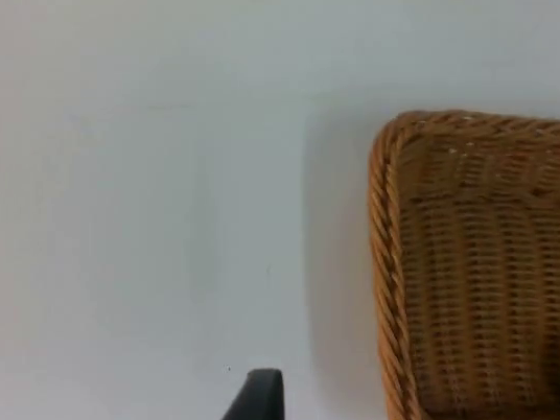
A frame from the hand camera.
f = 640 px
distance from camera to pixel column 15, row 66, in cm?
37.4 cm

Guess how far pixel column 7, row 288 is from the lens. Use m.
0.345 m

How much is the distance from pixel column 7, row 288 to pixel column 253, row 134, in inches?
6.4 in

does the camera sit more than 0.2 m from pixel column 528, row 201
yes

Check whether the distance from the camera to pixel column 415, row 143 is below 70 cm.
yes

